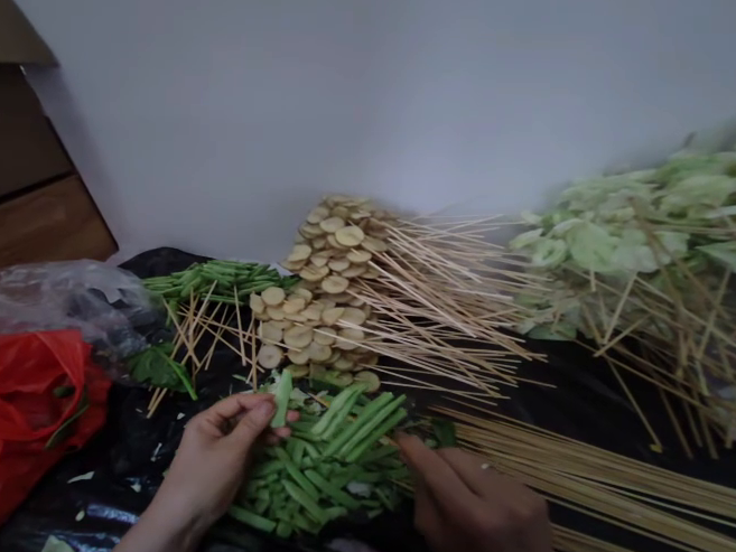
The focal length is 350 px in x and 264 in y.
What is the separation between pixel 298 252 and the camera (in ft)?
1.43

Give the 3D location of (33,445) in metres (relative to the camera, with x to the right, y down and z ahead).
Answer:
(-0.297, 0.201, 0.241)

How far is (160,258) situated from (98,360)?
0.27m

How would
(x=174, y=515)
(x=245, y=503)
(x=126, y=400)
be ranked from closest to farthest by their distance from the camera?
(x=174, y=515) → (x=245, y=503) → (x=126, y=400)

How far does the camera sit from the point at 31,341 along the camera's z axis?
0.28 m

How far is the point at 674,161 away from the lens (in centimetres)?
44.8

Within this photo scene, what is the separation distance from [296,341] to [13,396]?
29.2cm

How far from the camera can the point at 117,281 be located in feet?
1.28

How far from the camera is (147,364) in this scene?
0.37 m

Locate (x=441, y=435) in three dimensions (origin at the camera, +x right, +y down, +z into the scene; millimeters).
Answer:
(72, 218, 367)

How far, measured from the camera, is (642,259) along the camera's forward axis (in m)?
0.44

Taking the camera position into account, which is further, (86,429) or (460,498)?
(86,429)

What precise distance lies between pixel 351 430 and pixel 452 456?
70 millimetres

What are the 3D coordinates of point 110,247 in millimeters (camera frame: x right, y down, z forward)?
(-515, -78, 615)

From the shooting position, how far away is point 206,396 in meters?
0.36

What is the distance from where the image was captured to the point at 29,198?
0.42 metres

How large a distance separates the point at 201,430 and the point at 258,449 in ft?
0.28

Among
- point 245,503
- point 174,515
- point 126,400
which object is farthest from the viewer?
point 126,400

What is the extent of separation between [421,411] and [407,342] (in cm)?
10.3

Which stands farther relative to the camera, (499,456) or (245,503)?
(499,456)

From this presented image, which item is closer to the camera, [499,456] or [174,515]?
[174,515]

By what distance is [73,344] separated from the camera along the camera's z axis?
0.30 m

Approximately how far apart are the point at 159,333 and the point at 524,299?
1.702 ft
